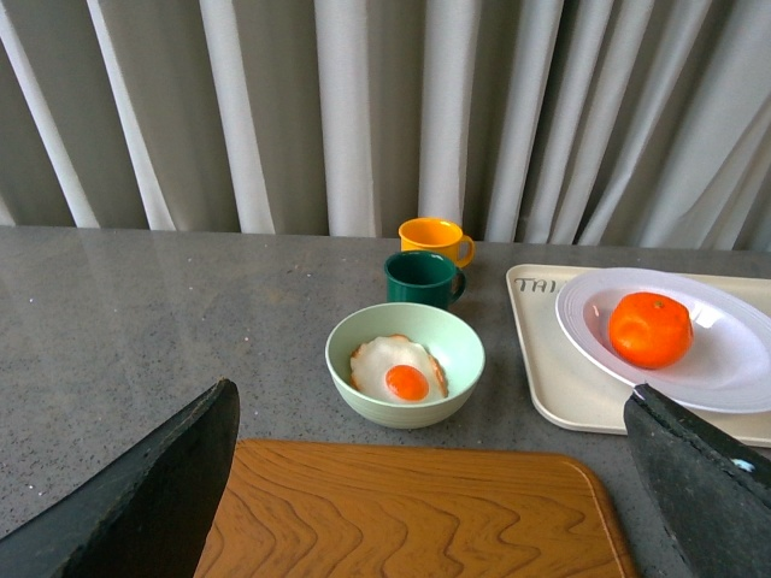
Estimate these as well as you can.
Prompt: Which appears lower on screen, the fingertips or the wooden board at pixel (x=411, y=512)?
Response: the wooden board at pixel (x=411, y=512)

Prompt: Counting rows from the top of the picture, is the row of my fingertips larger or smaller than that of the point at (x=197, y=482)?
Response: smaller

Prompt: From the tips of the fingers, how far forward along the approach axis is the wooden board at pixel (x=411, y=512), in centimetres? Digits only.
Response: 12.4

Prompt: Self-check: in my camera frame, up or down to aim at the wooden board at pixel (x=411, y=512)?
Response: down

